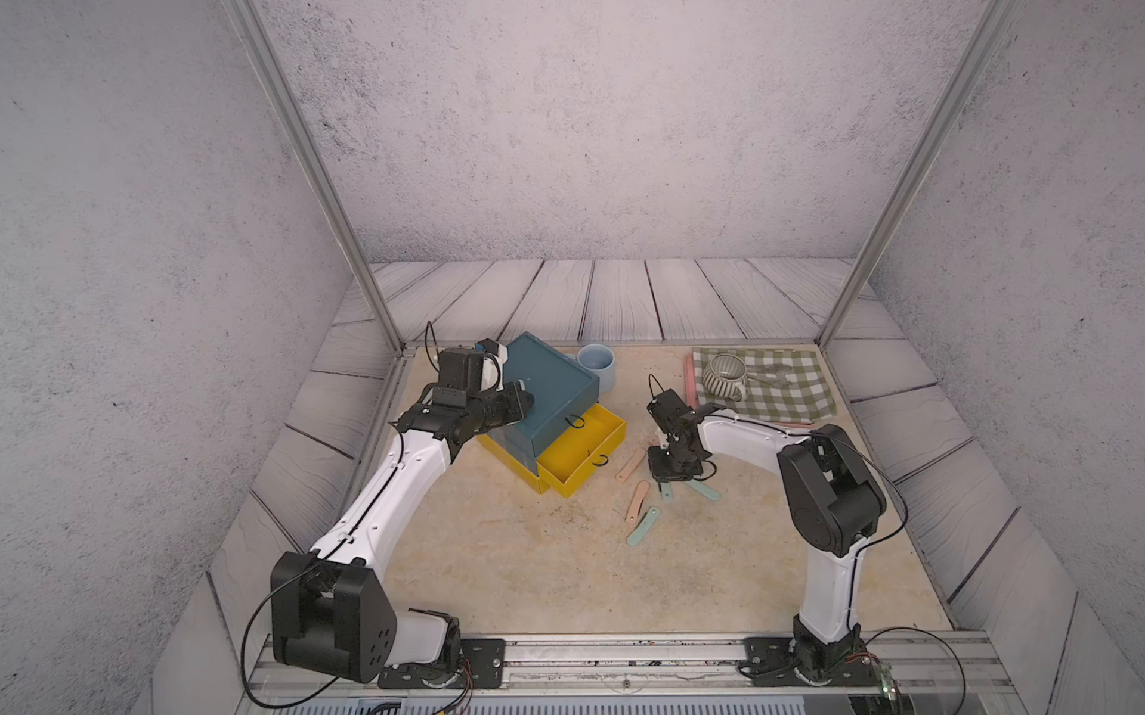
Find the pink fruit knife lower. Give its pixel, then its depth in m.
(640, 493), 0.941 m
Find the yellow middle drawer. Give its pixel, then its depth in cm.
(579, 459), 84.3 cm
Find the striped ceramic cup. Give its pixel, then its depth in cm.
(725, 375), 114.4 cm
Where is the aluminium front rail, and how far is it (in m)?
(717, 668), 0.746 m
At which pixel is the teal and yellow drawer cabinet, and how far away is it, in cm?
(555, 445), 86.7 cm
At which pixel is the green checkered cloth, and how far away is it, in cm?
(785, 384), 111.2 cm
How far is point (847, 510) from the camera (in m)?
0.523
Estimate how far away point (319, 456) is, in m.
0.922
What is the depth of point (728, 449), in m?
0.660
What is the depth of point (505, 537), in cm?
89.7
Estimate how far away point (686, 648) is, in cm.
76.9
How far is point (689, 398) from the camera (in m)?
1.102
